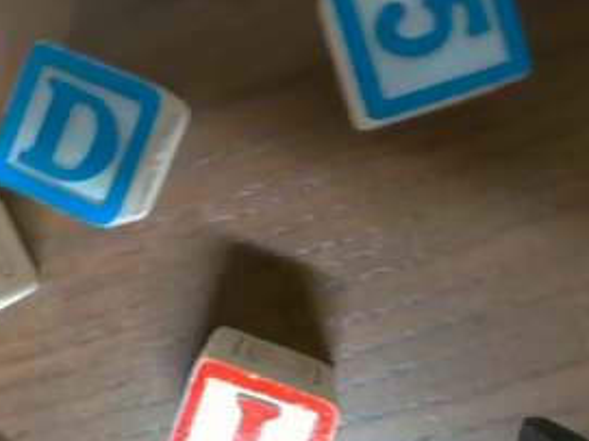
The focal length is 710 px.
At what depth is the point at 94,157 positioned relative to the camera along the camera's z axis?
138 millimetres

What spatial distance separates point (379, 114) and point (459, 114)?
0.037m

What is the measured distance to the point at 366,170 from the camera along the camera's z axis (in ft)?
0.548

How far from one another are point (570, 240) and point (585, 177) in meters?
0.014

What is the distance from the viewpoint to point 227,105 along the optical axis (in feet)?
0.547

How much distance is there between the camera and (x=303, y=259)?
0.168 meters

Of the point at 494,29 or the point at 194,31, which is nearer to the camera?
the point at 494,29

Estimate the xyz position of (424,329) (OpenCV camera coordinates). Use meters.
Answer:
(0.029, 0.025, 0.169)

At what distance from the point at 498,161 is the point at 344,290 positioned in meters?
0.044

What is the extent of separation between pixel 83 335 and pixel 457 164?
0.319 feet

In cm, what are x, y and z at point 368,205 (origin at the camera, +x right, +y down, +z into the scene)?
(1.6, -0.3, 16.8)

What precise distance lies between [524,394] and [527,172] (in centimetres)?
5.0

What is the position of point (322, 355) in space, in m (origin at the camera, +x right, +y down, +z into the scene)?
(0.006, 0.032, 0.169)

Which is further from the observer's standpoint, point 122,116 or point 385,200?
point 385,200

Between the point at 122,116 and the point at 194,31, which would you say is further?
the point at 194,31

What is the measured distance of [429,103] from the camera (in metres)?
0.136

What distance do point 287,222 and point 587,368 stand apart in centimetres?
7.3

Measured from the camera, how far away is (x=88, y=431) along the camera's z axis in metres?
0.171

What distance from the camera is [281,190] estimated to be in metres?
0.168

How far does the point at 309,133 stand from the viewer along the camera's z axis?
0.167m

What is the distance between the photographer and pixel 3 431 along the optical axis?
0.563 feet
